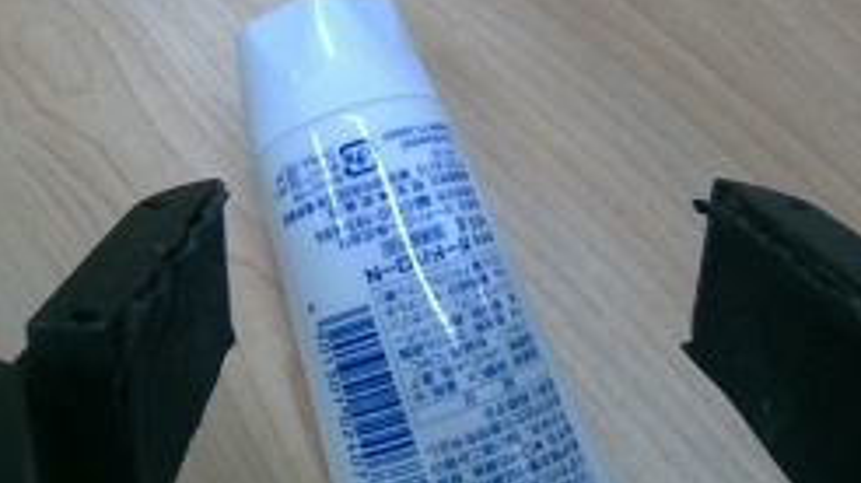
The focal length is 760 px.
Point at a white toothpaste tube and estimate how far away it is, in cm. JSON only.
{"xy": [418, 306], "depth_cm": 12.8}
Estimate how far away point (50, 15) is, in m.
0.183
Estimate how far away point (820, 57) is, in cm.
18.5
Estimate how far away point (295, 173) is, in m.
0.135
